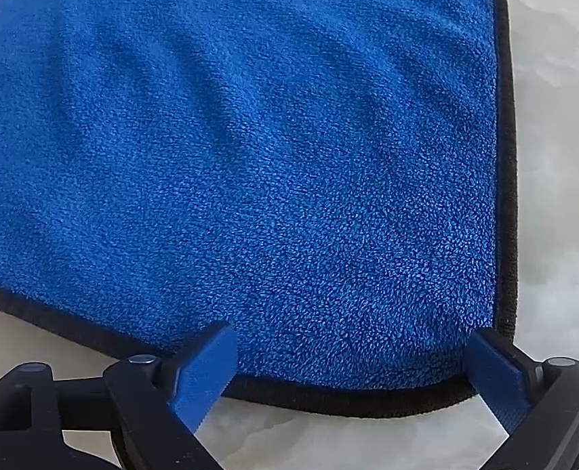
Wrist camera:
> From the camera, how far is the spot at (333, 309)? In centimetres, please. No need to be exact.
The spot at (333, 309) sits about 17 centimetres away.
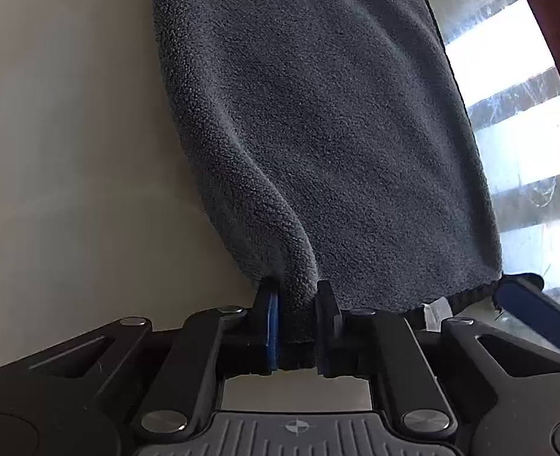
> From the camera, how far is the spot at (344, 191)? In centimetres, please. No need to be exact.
The spot at (344, 191) sits about 16 centimetres away.
